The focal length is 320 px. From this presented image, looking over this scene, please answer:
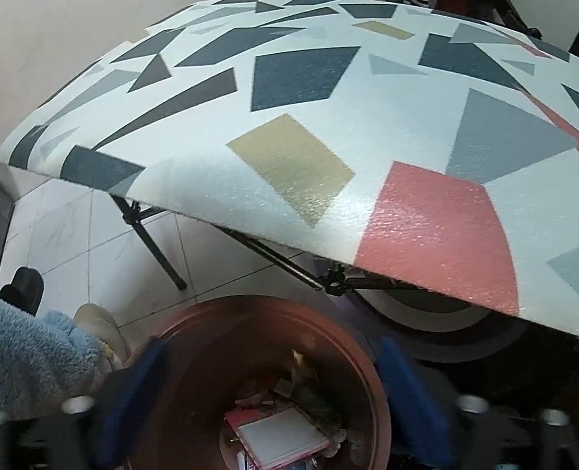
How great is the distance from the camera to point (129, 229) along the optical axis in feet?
2.834

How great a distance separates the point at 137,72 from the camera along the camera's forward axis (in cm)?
34.4

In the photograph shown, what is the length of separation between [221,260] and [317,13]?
573mm

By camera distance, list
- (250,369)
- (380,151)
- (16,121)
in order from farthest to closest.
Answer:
(16,121) > (250,369) > (380,151)

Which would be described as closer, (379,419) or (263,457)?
(379,419)

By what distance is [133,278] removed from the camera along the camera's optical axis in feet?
2.480

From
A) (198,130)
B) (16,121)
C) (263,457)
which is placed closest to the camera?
(198,130)

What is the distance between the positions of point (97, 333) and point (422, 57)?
2.318 ft

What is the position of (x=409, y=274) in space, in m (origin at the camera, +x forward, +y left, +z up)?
(0.141, -0.055, -0.018)

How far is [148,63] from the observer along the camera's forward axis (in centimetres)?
35.8

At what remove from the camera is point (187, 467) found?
333mm

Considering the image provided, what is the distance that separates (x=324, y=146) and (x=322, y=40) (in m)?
0.217

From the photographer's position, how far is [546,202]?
0.144m

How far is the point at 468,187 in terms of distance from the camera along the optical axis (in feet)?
0.516

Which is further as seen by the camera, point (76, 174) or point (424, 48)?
point (424, 48)

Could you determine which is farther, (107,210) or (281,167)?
(107,210)

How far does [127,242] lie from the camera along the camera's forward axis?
0.834m

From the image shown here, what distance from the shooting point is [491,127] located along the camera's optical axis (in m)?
0.191

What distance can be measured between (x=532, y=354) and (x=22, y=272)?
1.281m

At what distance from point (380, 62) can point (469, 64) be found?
0.104 meters

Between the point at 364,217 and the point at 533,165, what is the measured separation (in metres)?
0.131

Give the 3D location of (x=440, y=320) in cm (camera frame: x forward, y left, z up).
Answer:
(39.9, -21.1, -11.5)

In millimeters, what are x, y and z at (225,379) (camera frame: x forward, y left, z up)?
(402, 87, -197)
